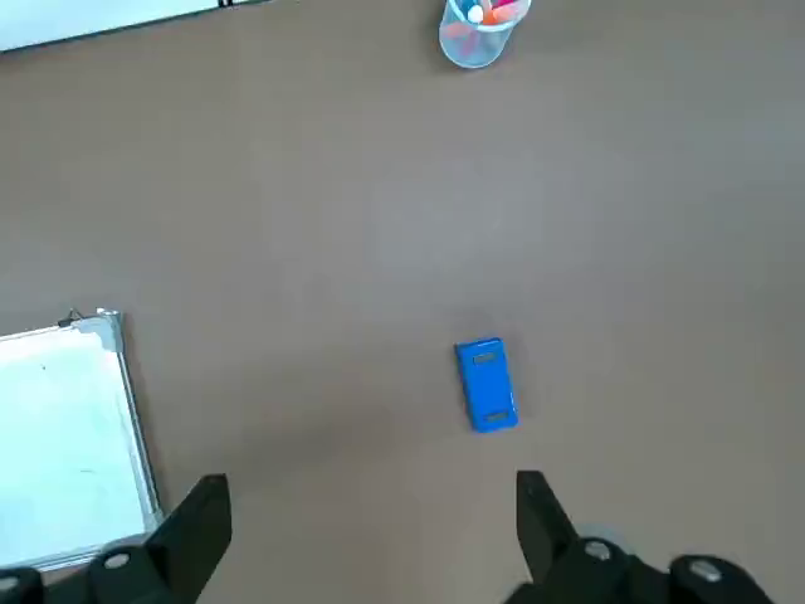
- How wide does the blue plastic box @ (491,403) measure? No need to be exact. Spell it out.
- Five centimetres
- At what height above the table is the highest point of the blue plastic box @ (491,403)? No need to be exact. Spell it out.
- Three centimetres
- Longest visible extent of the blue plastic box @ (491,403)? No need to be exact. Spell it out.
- Eleven centimetres
